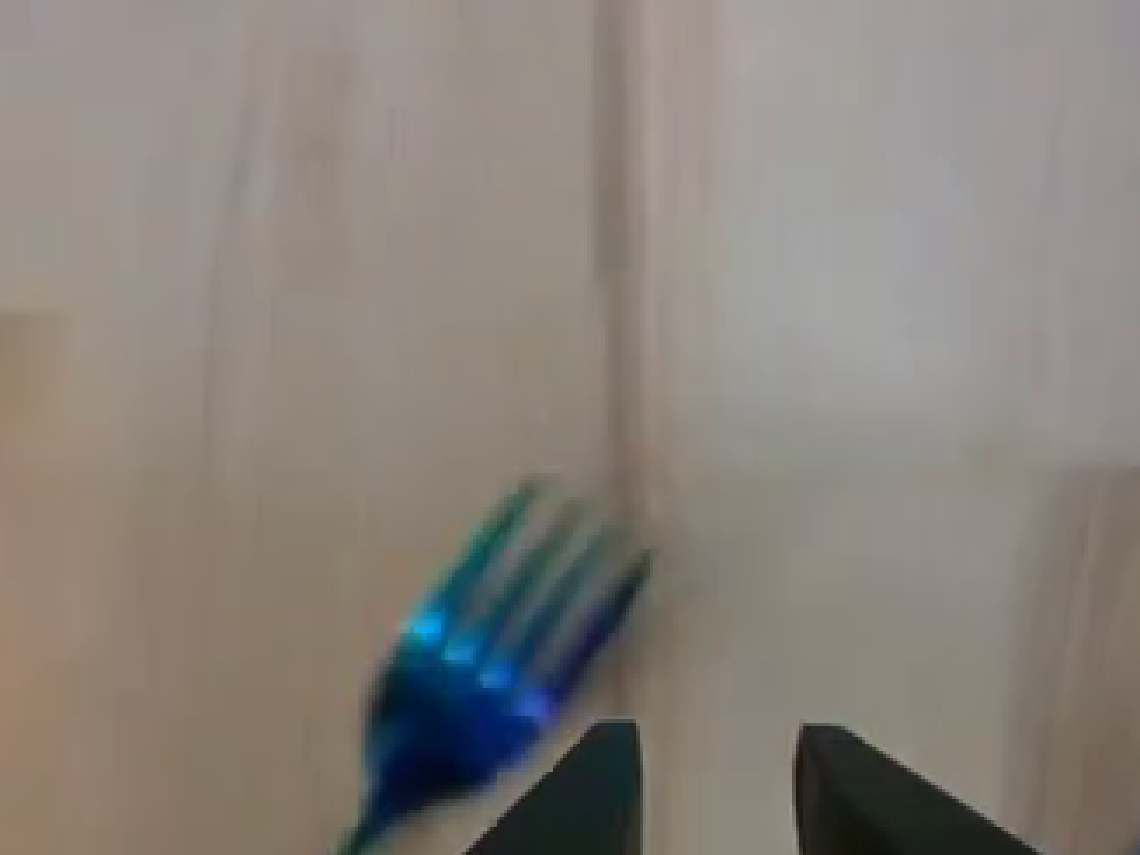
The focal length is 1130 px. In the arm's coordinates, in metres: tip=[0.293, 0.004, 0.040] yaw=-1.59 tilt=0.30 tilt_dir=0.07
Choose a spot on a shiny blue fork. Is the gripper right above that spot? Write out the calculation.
Shiny blue fork: pixel (512, 630)
Spot straight below the gripper: (701, 691)
Error right in the image ~ -0.026 m
Error up in the image ~ 0.008 m
Image right, in the arm's axes = (cos(yaw), sin(yaw)) = (cos(-1.59), sin(-1.59)) = (-0.019, -1.000)
Image up, in the arm's axes = (-sin(yaw), cos(yaw)) = (1.000, -0.019)
Move = error right * image right + error up * image up = -0.026 * (-0.019, -1.000) + 0.008 * (1.000, -0.019) = (0.008, 0.026) m
New position = tip + move = (0.293, 0.004) + (0.008, 0.026) = (0.301, 0.030) m
Length of the move = sqrt(0.008**2 + 0.026**2) = 0.027 m
Lined up (within 0.02 m)? 0.027 >= 0.02, so no
